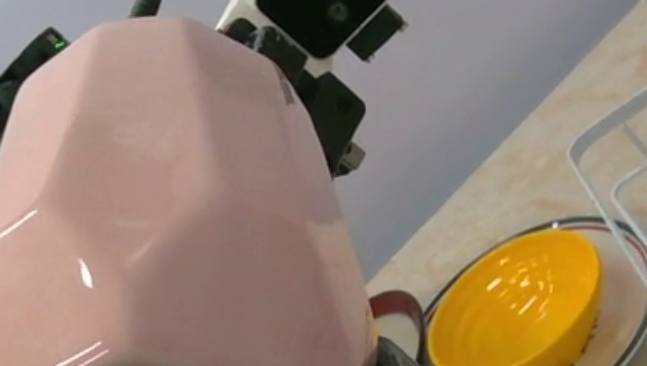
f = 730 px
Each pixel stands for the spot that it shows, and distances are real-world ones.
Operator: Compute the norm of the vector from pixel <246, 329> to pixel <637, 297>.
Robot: 45 centimeters
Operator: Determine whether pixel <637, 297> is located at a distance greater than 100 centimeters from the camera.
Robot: no
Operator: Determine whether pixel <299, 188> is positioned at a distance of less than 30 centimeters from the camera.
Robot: yes
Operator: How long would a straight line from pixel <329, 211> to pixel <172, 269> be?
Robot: 4 centimeters
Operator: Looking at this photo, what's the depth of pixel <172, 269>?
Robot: 10 centimeters
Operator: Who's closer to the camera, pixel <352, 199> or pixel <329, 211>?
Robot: pixel <329, 211>
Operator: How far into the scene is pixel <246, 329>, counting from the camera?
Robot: 10 centimeters
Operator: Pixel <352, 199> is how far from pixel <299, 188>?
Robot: 71 centimeters
